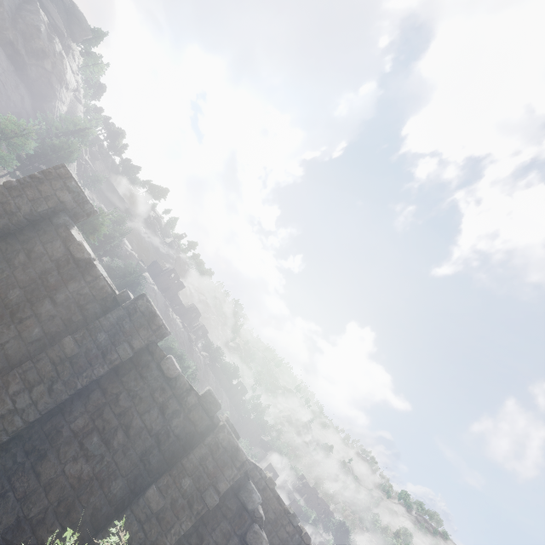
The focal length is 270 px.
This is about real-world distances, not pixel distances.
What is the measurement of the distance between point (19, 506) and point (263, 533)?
5812 mm

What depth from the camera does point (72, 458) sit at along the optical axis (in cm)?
666

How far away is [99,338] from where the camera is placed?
285 inches

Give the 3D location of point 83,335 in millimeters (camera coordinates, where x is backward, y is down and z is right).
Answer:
(-7168, 1669, -4984)

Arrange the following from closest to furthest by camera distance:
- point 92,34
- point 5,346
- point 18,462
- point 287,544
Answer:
point 18,462
point 5,346
point 287,544
point 92,34

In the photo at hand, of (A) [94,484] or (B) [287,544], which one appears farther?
(B) [287,544]

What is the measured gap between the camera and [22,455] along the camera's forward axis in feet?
21.2

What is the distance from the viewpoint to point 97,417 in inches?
277

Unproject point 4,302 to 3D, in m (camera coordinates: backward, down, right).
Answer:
(-7.32, 0.81, -7.20)

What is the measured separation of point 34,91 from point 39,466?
201 ft

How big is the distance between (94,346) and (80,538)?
4284 millimetres

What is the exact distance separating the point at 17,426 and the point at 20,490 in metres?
1.47

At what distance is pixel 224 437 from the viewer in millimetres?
7242

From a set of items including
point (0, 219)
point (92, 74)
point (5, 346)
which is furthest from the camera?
point (92, 74)

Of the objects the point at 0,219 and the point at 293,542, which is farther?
the point at 293,542

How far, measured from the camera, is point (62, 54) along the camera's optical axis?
4559cm

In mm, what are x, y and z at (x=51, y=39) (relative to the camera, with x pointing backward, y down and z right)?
(-44062, -37660, -35732)

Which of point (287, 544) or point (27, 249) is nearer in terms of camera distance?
point (27, 249)

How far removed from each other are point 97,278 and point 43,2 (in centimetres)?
7479

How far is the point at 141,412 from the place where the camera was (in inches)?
287

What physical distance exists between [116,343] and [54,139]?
37.3 m

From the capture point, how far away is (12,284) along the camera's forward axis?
7.50 metres

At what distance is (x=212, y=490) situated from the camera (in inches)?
268
